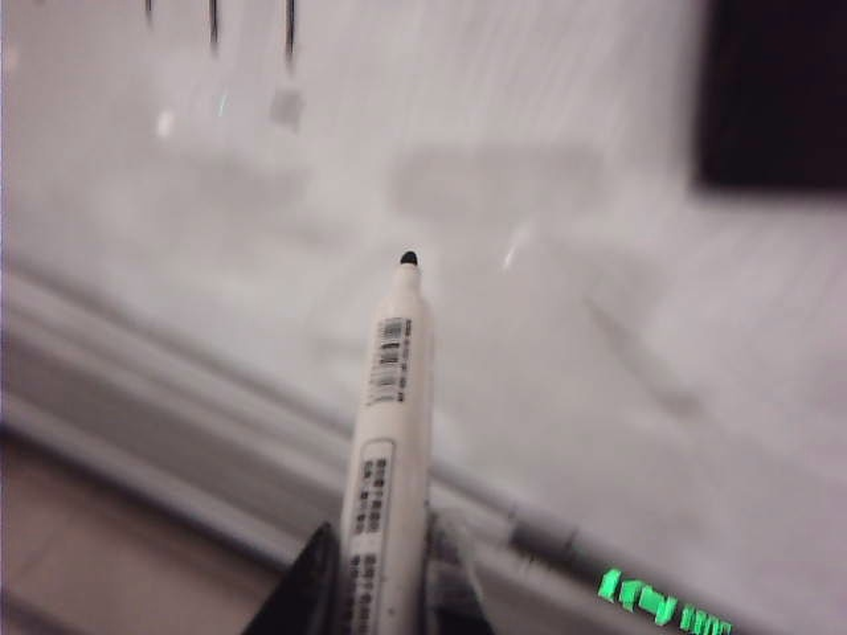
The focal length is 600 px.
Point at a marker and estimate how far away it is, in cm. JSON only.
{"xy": [384, 512], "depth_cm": 9.7}
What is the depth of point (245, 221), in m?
0.296
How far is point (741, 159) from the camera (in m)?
0.201
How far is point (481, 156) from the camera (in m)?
0.233
